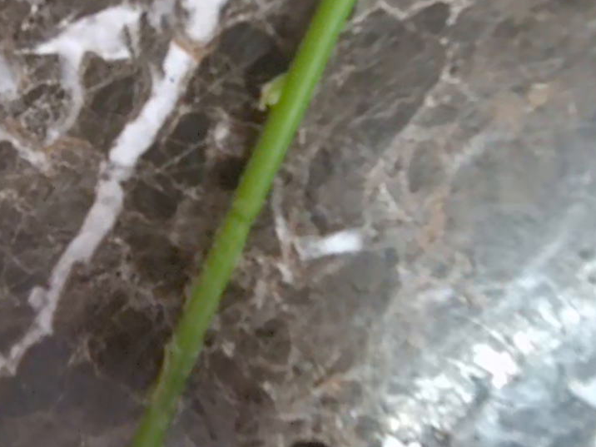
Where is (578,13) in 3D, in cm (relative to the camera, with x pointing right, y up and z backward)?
(4.1, 3.0, -9.6)

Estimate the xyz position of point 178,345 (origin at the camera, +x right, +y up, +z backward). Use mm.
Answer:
(-23, -22, -106)

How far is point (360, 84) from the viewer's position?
3.78 inches

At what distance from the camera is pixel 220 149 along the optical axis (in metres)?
0.098

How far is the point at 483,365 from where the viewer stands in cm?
11.1

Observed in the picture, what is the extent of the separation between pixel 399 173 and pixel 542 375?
0.041 metres

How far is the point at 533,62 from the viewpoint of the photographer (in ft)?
0.319

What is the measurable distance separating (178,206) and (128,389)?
0.121ft

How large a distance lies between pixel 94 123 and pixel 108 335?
0.039m

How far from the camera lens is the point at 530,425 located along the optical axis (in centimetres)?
11.5

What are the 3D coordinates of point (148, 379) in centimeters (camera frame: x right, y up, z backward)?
(-3.0, -2.8, -10.9)

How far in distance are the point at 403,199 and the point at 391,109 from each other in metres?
0.014

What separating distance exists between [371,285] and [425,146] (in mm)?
24

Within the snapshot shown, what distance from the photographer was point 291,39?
9.3 cm

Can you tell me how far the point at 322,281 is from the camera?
0.105 m

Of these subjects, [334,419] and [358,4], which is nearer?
[358,4]

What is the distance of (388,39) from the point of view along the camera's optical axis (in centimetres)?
9.4

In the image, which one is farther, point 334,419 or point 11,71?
point 334,419

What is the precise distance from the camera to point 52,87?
3.62 inches

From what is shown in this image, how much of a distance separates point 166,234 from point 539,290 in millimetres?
63
